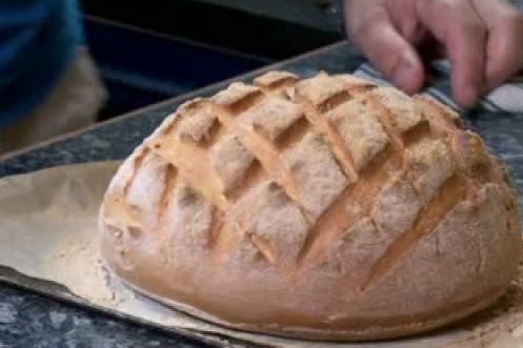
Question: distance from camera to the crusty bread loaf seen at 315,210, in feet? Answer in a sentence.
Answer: I'd say 4.5 ft.

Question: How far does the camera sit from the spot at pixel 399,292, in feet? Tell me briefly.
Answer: Depth: 4.6 ft.

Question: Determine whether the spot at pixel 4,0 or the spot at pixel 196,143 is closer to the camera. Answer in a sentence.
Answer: Pretty sure it's the spot at pixel 196,143.

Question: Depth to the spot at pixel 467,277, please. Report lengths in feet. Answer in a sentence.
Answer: The depth is 4.6 ft.

